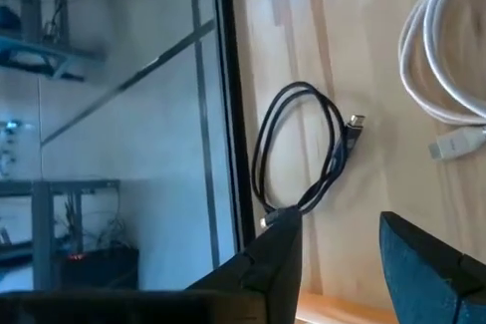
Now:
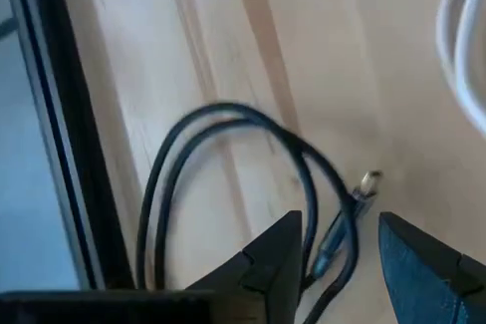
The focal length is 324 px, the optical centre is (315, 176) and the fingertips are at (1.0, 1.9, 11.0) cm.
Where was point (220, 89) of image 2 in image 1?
[300, 76]
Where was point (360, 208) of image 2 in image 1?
[350, 133]
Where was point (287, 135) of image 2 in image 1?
[322, 97]
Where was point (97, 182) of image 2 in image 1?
[239, 122]
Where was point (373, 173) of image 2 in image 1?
[359, 116]
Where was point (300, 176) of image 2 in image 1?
[329, 119]
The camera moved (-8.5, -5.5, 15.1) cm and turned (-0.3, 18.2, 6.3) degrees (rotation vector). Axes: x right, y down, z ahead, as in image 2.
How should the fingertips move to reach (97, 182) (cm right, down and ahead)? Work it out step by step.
Match in image 1: (239, 122)
Lens distortion: small
Corrected for the turn = (239, 122) rotated by (0.3, -18.2, -6.3) degrees = (110, 129)
Disparity in y = 129 - 182 = -53 px
Pixels from centre = 129 - 176 = -47 px
Depth = (focal length * move down - pixels from centre * move ahead) / disparity = (324 * (-5.5) - (-47) * 15.1) / (-53) = (-1782 - (-709.7)) / (-53) = -1072.3 / (-53) = 20.2 cm
Right of the camera ≈ -13.8 cm
Down from the camera ≈ 0.4 cm
Offset = (right, down, depth) - fingertips = (-13.8, 0.4, 20.2) - (1.0, 1.9, 11.0) = (-14.8, -1.5, 9.2) cm
Is that point where the fingertips would close? no
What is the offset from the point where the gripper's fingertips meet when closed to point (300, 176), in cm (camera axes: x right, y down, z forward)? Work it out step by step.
Match in image 1: (329, 119)
Lens distortion: small
Corrected for the turn = (329, 119) rotated by (0.3, -18.2, -6.3) degrees = (217, 119)
Disparity in x = 217 - 300 = -83 px
Pixels from centre = 217 - 315 = -98 px
Depth = (focal length * move right - pixels from centre * move ahead) / disparity = (324 * (-8.5) - (-98) * 15.1) / (-83) = (-2754 - (-1479.8)) / (-83) = -1274.2 / (-83) = 15.4 cm
Right of the camera = (x - centre x) * depth / focal length = (300 - 315) * 15.4 / 324 = -0.7 cm
Down from the camera = (y - centre y) * depth / focal length = (176 - 176) * 15.4 / 324 = 0.0 cm
Offset = (right, down, depth) - fingertips = (-0.7, 0.0, 15.4) - (1.0, 1.9, 11.0) = (-1.7, -1.9, 4.4) cm
Is that point where the fingertips would close? no
